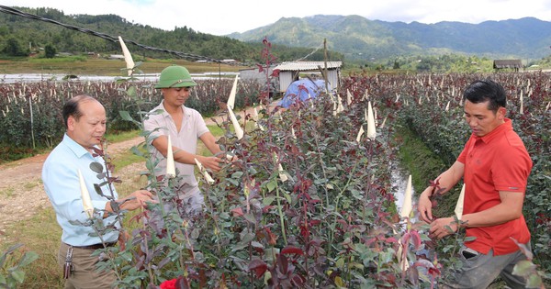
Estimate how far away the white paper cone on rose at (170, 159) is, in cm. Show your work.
Edge pixels: (170, 136), (170, 177)
Actual size ≈ 18.0 cm
Apparent size = 177 - 136 = 41 px
Focal length ≈ 390 px
Distance = focal length × actual size / apparent size = 390 × 18.0 / 41 = 171.2 cm
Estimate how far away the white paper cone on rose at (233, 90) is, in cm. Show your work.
Edge pixels: (236, 74), (230, 107)
Actual size ≈ 17.3 cm
Apparent size = √((236 - 230)² + (107 - 74)²) = 34 px
Distance = focal length × actual size / apparent size = 390 × 17.3 / 34 = 198.4 cm
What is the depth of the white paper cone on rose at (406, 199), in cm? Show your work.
Edge pixels: (411, 175), (401, 218)
Actual size ≈ 14.8 cm
Apparent size = √((411 - 401)² + (218 - 175)²) = 44 px
Distance = focal length × actual size / apparent size = 390 × 14.8 / 44 = 131.2 cm
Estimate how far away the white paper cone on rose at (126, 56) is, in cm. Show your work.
Edge pixels: (120, 35), (130, 76)
Actual size ≈ 17.9 cm
Apparent size = √((130 - 120)² + (76 - 35)²) = 42 px
Distance = focal length × actual size / apparent size = 390 × 17.9 / 42 = 166.2 cm
